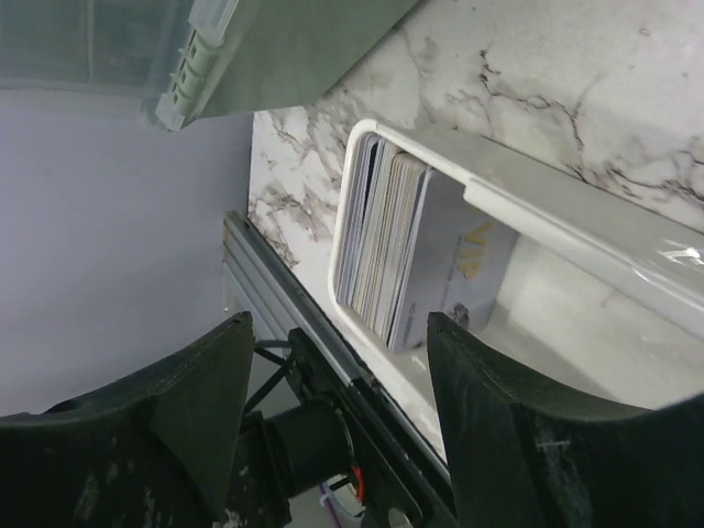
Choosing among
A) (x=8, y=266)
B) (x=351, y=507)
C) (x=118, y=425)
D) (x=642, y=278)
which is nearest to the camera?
(x=118, y=425)

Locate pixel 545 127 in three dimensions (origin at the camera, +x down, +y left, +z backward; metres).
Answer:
(-0.057, -0.077, -0.174)

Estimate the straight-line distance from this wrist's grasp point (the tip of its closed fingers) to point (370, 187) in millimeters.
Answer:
62

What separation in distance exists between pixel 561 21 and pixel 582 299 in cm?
10.7

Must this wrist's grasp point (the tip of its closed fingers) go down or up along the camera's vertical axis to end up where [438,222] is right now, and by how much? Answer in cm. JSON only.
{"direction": "up", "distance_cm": 3.7}

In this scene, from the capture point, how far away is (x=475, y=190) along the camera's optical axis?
0.13 metres

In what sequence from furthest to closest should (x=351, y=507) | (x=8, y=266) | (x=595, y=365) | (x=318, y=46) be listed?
1. (x=8, y=266)
2. (x=351, y=507)
3. (x=318, y=46)
4. (x=595, y=365)

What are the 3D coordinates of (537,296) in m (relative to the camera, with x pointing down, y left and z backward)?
(0.013, -0.079, -0.187)

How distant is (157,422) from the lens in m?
0.08

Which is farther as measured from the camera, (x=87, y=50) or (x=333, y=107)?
(x=333, y=107)

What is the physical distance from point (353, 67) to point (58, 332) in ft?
1.47

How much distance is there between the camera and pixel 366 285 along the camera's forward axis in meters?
0.20

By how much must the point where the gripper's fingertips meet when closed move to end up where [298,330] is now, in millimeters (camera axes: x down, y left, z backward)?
(40, 47, -254)

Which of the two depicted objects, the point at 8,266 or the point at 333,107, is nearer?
the point at 333,107

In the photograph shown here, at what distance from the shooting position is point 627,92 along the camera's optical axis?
0.482 ft

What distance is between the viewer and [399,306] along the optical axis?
0.18 meters

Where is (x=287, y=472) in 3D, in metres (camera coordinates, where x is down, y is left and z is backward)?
(0.149, 0.049, -0.311)

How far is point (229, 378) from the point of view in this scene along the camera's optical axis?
0.12 metres

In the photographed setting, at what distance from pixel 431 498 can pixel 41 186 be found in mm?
426

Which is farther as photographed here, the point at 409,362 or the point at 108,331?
the point at 108,331

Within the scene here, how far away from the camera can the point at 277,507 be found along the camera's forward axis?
0.970 ft

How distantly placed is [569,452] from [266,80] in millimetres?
236

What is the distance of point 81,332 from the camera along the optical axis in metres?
0.50

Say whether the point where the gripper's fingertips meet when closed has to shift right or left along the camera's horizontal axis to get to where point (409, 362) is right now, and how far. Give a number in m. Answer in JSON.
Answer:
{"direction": "right", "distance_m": 0.030}

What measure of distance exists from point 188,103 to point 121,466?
0.17 metres

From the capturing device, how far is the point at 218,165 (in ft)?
1.57

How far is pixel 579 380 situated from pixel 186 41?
0.21m
